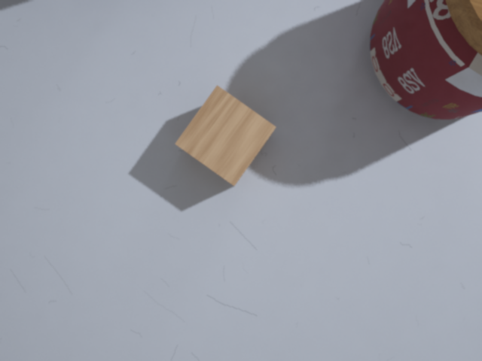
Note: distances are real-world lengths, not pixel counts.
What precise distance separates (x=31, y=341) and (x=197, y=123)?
0.548 ft

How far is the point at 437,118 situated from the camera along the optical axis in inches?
11.48

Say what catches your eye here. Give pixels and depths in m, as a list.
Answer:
- block [225,135]: 0.261 m

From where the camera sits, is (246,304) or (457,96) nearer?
(457,96)

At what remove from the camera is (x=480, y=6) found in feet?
0.611

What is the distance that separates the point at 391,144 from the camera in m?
0.300

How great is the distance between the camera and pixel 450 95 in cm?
24.2

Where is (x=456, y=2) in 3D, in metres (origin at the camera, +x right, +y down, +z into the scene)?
(0.084, -0.069, 0.192)

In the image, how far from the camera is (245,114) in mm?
261

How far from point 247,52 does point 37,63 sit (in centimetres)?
12.8

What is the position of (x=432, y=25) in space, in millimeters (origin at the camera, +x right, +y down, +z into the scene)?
(81, -66, 209)

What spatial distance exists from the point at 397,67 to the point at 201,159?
0.115m

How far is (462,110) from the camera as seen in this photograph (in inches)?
10.35

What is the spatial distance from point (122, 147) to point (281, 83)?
0.341 feet

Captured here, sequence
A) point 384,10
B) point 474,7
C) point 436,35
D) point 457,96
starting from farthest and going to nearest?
point 384,10 → point 457,96 → point 436,35 → point 474,7

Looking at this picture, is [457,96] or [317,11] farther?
[317,11]

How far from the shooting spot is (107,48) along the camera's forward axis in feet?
0.982

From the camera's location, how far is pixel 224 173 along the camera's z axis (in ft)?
0.854
